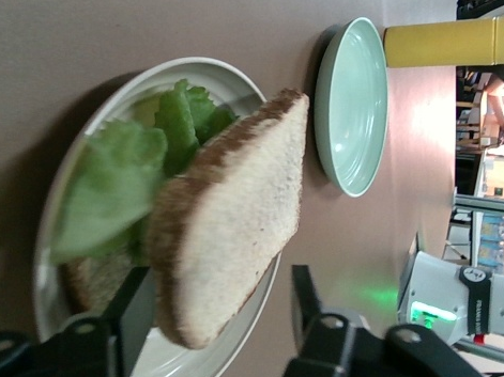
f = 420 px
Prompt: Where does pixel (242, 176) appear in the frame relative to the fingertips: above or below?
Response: In the frame, pixel (242, 176) is above the fingertips.

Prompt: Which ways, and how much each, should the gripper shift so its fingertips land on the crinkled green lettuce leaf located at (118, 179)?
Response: Move the gripper 46 mm left, 40 mm up and 17 mm forward.

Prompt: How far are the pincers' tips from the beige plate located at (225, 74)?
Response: Around 138 mm to the beige plate located at (225, 74).

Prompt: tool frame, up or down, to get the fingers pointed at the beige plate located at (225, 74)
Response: To aim directly at the beige plate located at (225, 74), the end effector must shift, in its own frame, up.

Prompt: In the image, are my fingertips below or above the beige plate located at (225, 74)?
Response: The fingertips appear below the beige plate located at (225, 74) in the image.

